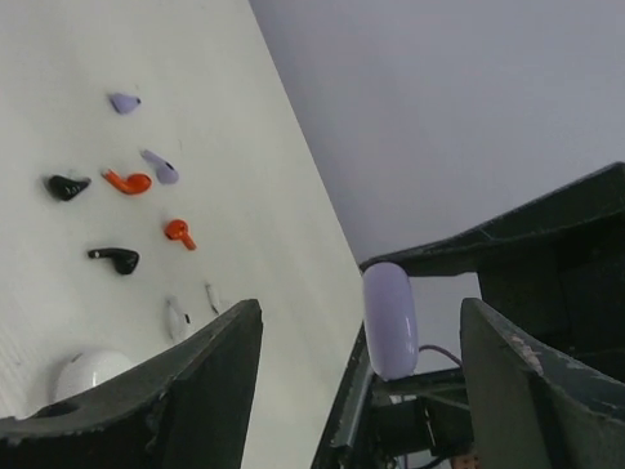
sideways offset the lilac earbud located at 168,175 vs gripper That's 0.147 m left.
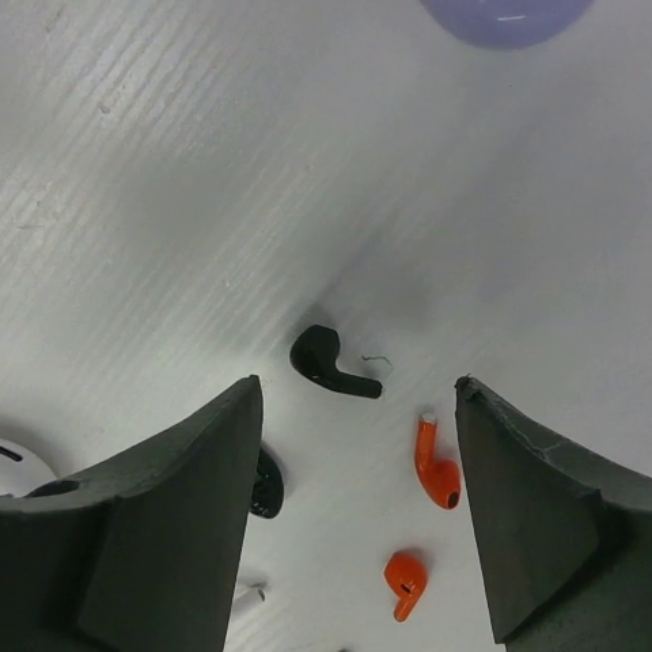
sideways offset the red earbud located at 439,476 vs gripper That's 0.027 m right.
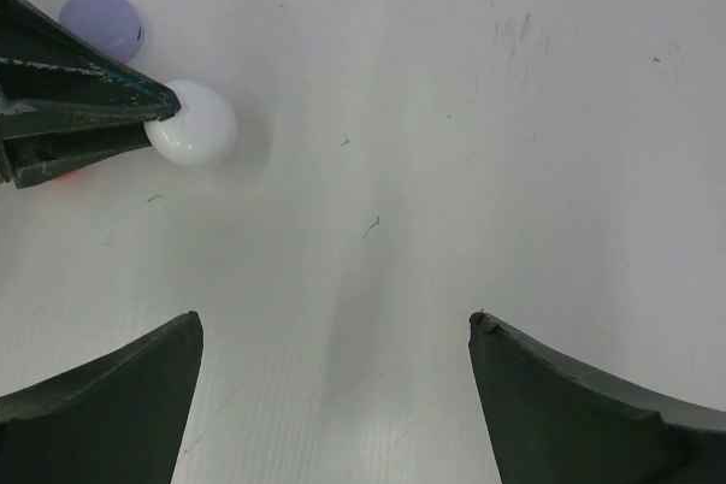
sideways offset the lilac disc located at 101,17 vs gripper That's 0.146 m left.
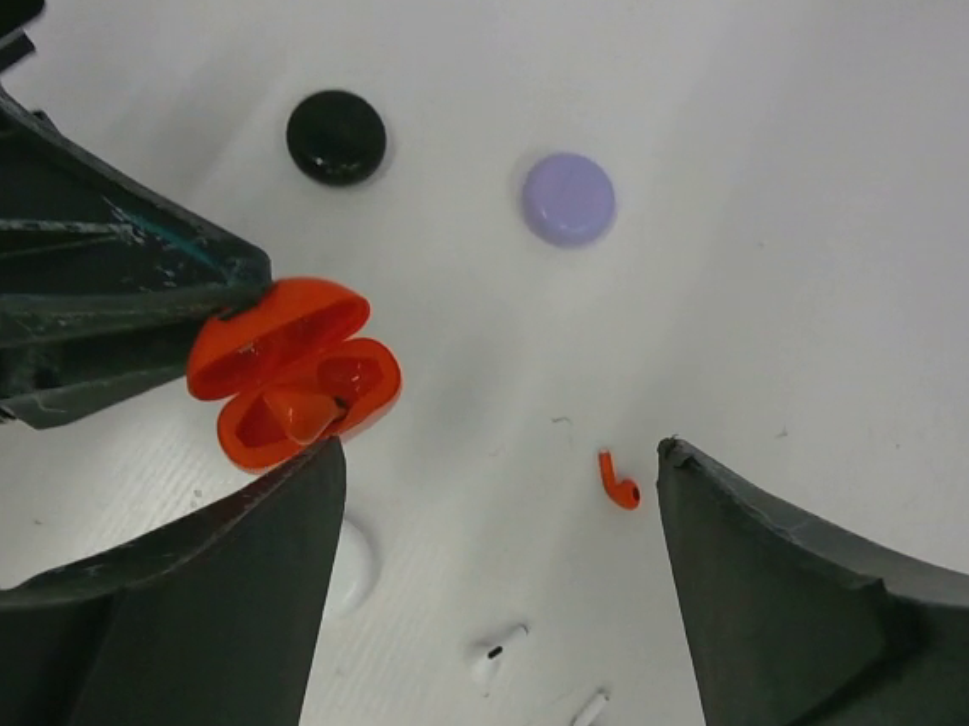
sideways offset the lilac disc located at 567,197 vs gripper That's 0.033 m right.
